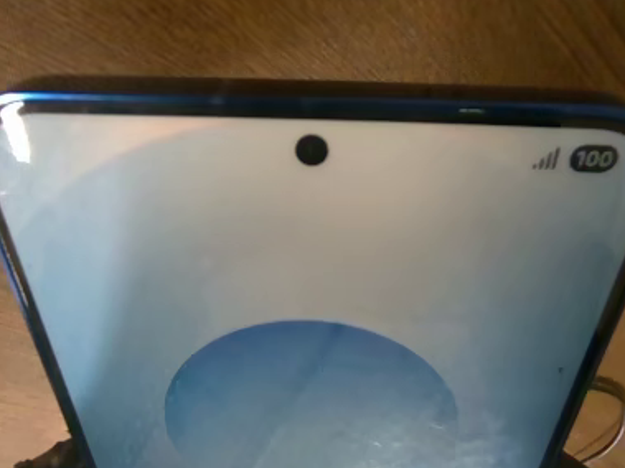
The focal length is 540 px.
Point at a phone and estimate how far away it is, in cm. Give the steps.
Pixel: (320, 262)
Edge pixels: (31, 326), (609, 334)
Size in the image = √((609 − 31)² + (334 − 326)²) = 578 px
True size ≈ 7.5 cm
Depth = focal length × true size / size in the image = 540 × 7.5 / 578 = 7.0 cm
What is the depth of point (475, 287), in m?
0.065
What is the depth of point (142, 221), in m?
0.062
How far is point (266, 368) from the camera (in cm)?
7.3
